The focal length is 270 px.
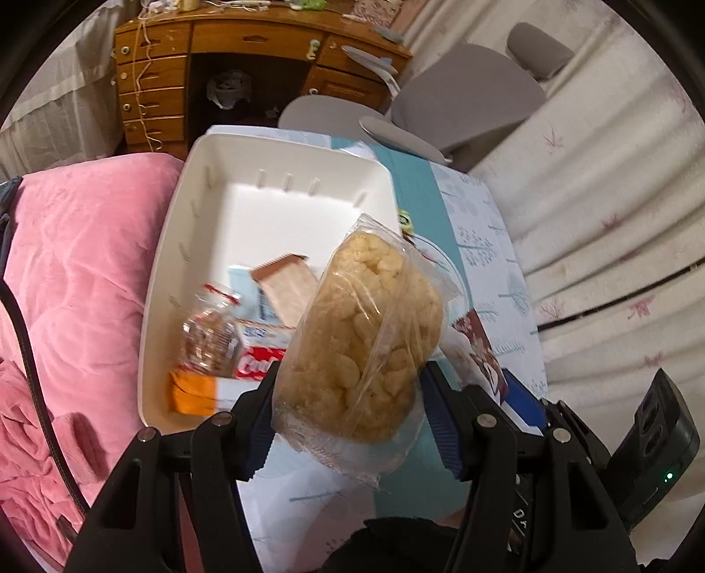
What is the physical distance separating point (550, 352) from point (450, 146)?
57.4 centimetres

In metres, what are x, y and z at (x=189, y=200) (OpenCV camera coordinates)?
(-0.185, -0.112, 0.255)

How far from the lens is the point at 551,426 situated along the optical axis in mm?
143

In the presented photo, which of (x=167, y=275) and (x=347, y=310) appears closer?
(x=347, y=310)

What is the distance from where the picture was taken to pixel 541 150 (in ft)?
1.456

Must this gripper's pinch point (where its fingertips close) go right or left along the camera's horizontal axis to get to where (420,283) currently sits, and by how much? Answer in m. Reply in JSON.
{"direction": "right", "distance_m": 0.031}

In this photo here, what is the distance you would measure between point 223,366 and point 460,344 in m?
0.191

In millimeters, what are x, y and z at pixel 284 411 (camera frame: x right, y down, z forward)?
(-24, 40, 89)

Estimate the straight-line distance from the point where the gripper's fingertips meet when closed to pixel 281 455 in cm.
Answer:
19.8

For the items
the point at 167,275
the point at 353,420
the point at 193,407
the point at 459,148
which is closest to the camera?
the point at 353,420

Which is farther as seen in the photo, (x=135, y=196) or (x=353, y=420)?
(x=135, y=196)

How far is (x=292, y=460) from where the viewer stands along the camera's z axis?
25.6 cm

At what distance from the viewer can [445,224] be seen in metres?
0.479

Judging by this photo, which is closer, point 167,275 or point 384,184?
point 167,275

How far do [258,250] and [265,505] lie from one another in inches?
11.94

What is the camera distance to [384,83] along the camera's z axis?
860mm

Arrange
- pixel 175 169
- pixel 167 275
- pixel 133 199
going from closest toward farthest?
1. pixel 167 275
2. pixel 133 199
3. pixel 175 169

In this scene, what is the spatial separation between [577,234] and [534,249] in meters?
0.124

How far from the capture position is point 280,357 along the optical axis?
0.799 feet

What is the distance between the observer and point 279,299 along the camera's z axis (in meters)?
0.272

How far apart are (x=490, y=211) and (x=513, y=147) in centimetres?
18.6

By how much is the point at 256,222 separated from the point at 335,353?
28.7 cm

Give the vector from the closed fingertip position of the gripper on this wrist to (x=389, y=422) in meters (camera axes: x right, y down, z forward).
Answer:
(0.016, 0.016, -0.028)

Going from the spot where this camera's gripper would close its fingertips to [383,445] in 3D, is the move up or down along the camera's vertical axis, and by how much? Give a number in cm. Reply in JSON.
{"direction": "down", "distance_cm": 2.6}

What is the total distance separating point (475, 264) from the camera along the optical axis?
0.477m

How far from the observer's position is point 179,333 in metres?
0.242

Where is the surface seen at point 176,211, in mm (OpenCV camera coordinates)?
(-173, -87, 219)
